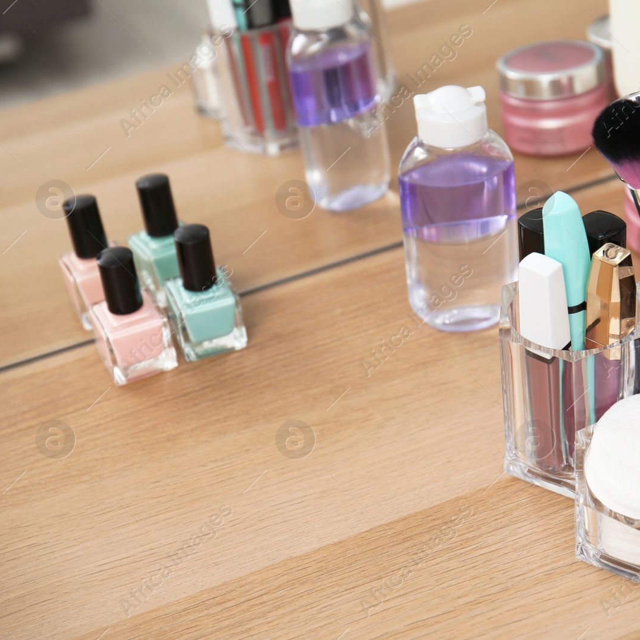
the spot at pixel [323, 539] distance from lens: 61 cm
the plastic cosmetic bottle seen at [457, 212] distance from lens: 72 cm
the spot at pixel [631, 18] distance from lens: 79 cm
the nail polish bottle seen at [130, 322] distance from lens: 71 cm
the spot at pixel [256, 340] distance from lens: 74 cm
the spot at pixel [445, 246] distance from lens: 73 cm
